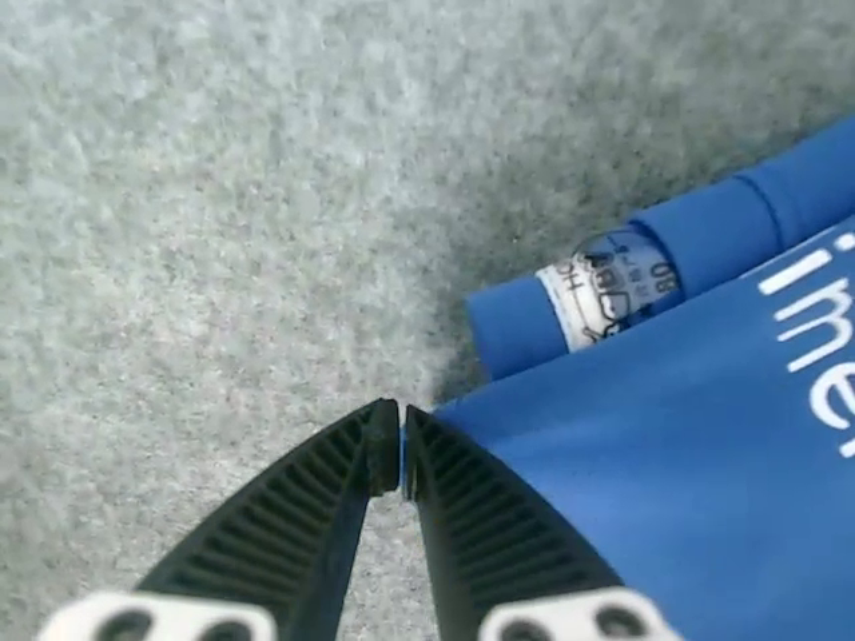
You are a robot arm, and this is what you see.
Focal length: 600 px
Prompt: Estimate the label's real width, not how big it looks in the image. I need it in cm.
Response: ~2.5 cm.

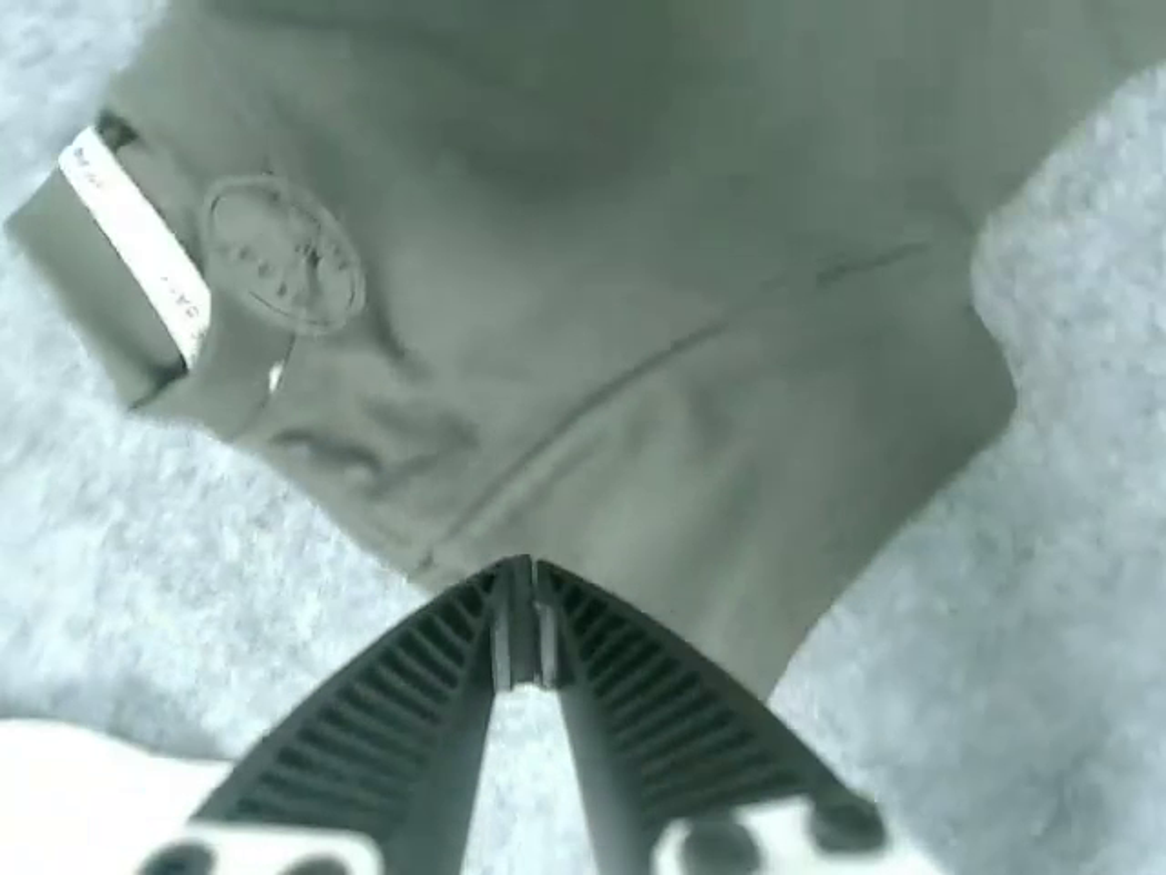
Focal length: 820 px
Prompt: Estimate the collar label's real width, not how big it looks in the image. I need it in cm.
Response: ~1.2 cm.

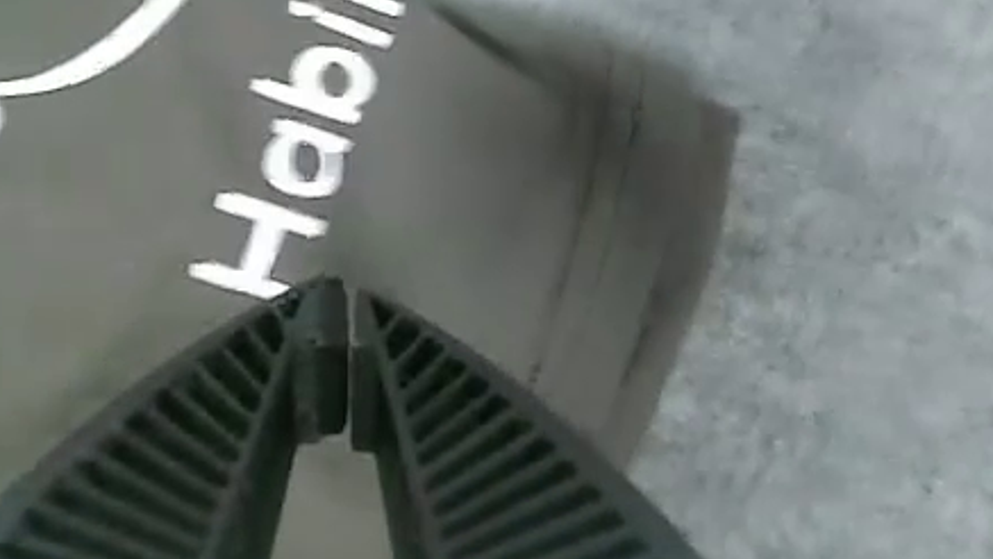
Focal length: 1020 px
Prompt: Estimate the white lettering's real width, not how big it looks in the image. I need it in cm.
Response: ~1.6 cm.

